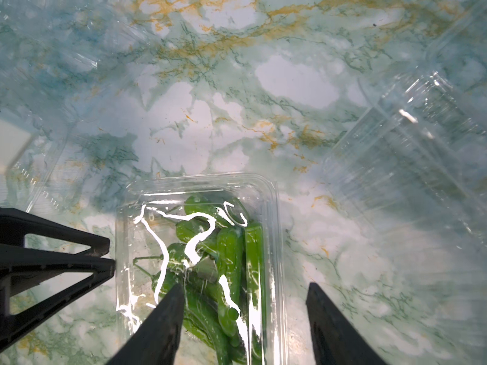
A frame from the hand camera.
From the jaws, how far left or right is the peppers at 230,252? left by 0.8 cm
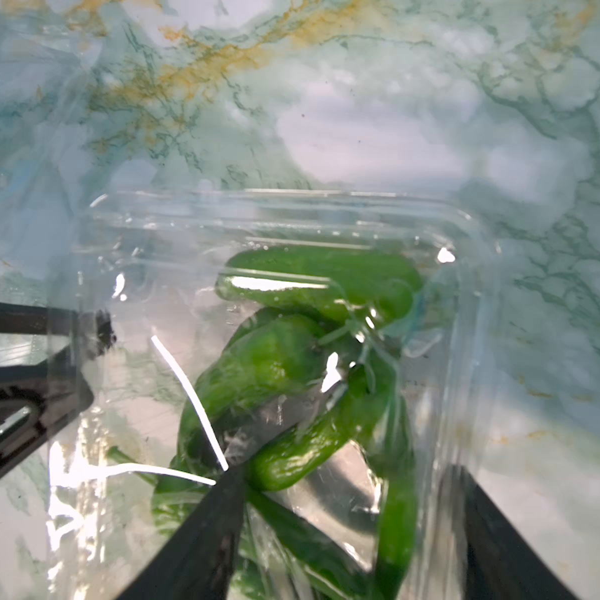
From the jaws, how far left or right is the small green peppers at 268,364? left by 2.5 cm
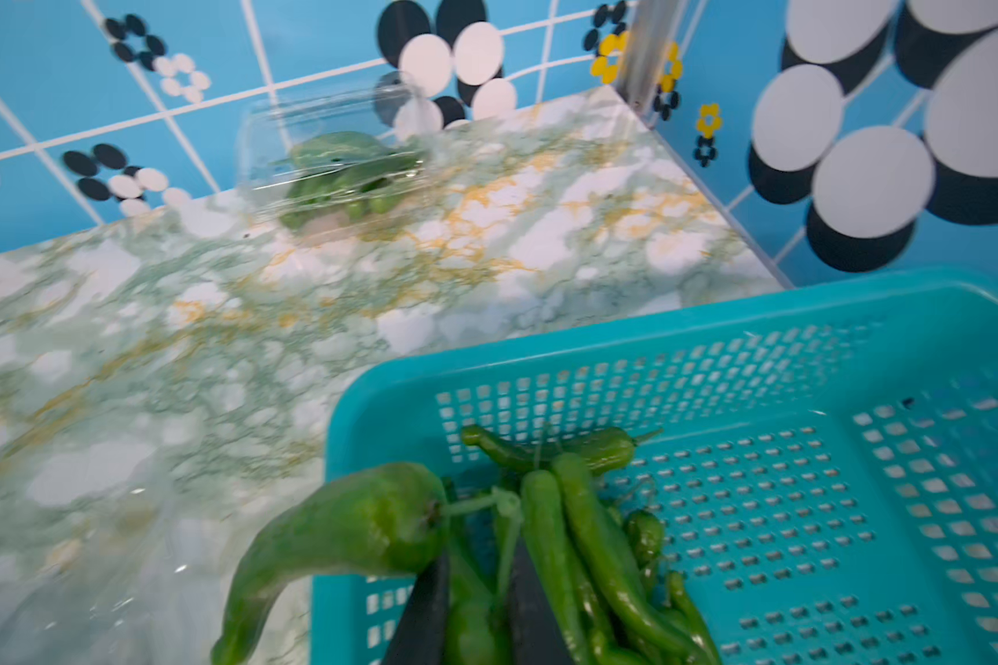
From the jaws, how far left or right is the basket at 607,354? right by 7.2 cm
